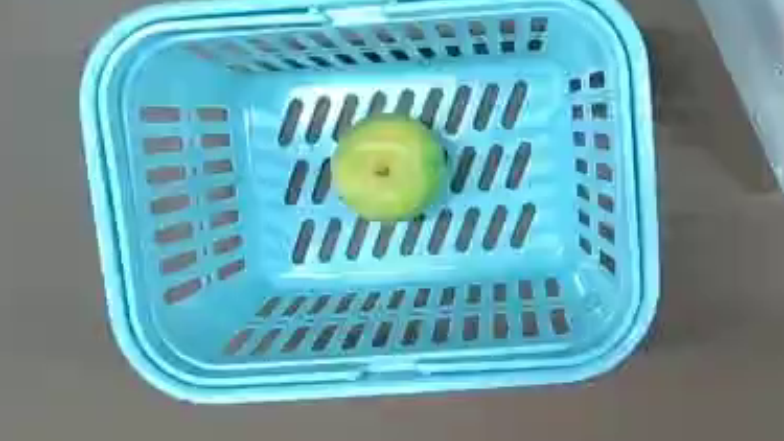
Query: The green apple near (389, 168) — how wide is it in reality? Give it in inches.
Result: About 3.1 inches across.
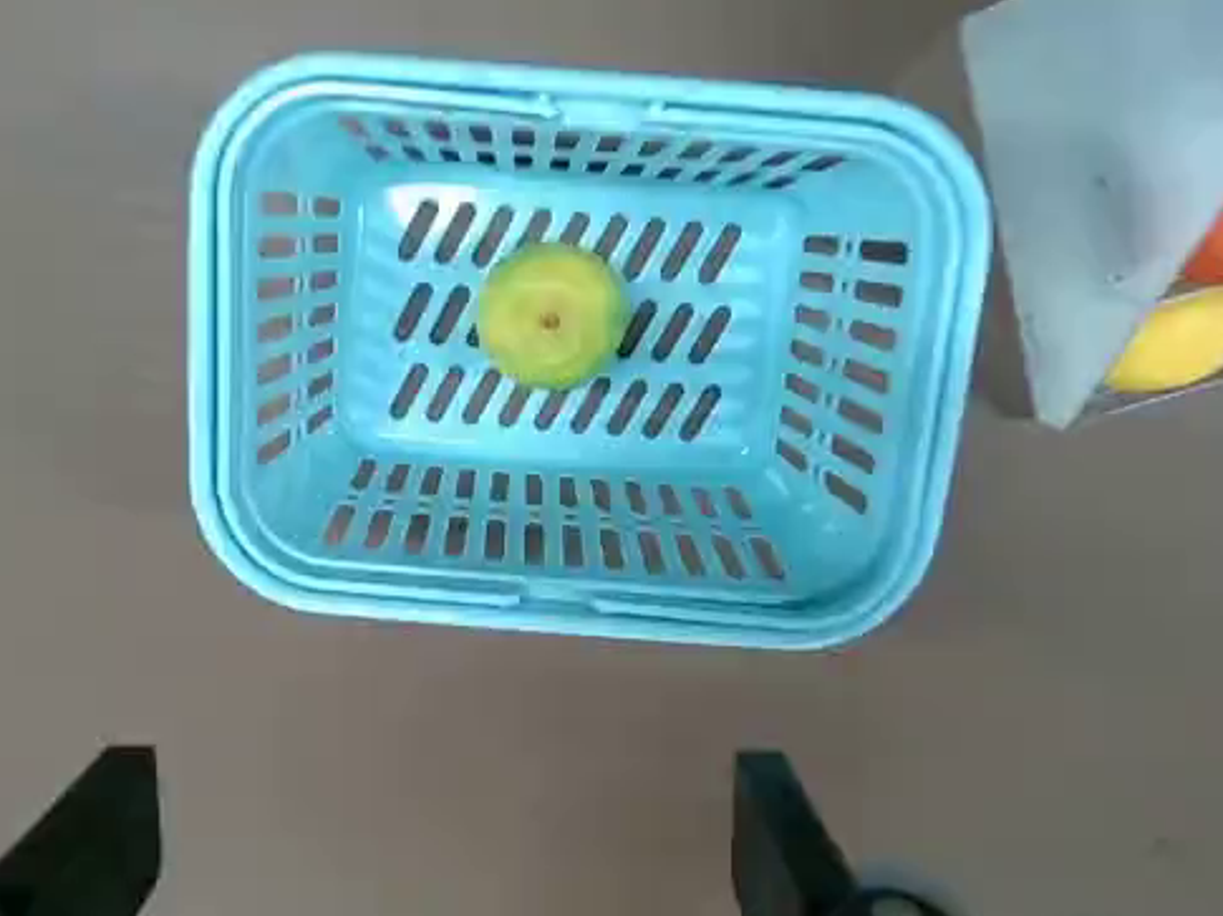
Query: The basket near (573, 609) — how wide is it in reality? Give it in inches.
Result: About 12.7 inches across.
